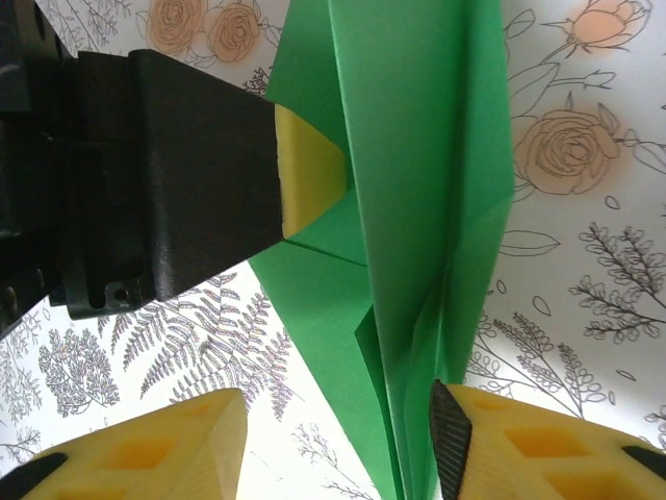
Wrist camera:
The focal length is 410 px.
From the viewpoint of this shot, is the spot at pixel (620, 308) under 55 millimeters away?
no

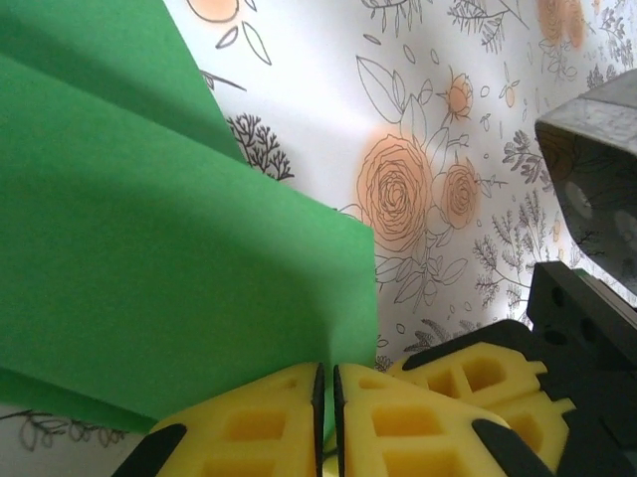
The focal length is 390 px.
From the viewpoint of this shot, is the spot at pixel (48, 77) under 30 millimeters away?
no

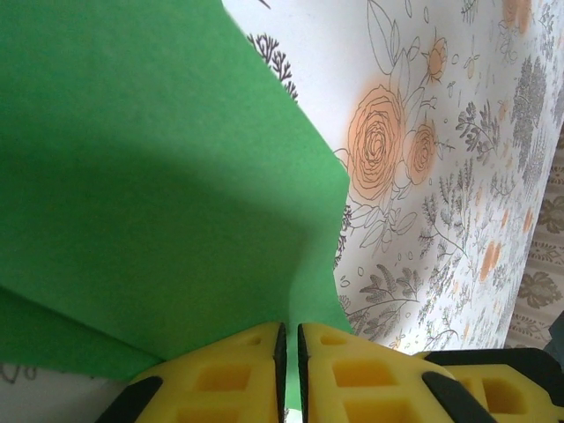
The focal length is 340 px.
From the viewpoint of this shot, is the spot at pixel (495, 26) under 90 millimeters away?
no

